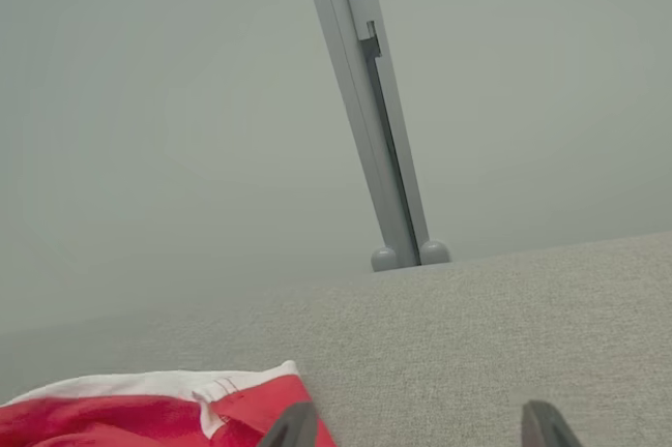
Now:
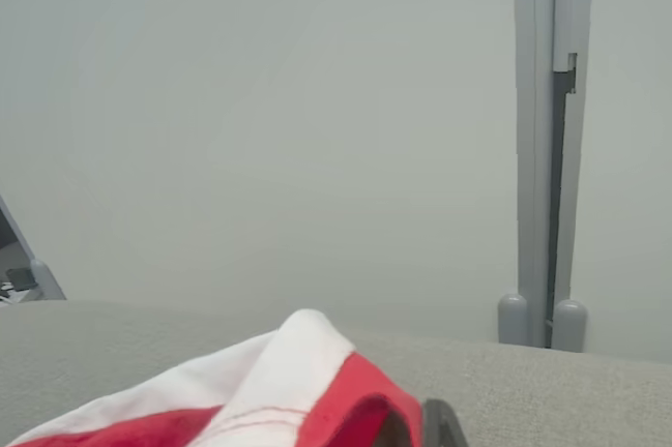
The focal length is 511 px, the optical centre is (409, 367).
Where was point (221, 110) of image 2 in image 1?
[60, 135]
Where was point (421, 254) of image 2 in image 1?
[290, 231]
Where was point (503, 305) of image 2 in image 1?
[375, 259]
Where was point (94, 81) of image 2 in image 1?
out of view
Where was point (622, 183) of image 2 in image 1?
[443, 128]
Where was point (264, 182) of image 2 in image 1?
[122, 197]
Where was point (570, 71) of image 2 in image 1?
[372, 38]
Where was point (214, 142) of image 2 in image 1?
[61, 168]
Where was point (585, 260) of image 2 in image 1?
[432, 203]
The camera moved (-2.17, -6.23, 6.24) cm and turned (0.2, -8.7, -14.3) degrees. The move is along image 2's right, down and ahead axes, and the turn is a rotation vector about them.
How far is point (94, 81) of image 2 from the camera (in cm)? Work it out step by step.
In image 1: out of view, so can't triangulate
Depth by eye: about 72.3 cm
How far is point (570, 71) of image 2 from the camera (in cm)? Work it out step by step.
In image 1: (372, 38)
Lens distortion: small
Without the rotation = (372, 38) rotated by (-0.2, 8.7, 14.3) degrees = (532, 47)
Disparity in x = 532 - 570 = -38 px
Pixels from centre = 532 - 409 = 123 px
Depth = (focal length * move right - pixels from centre * move ahead) / disparity = (511 * (-2.17) - 123 * 6.24) / (-38) = (-1108.87 - 767.52) / (-38) = -1876.39 / (-38) = 49.4 cm
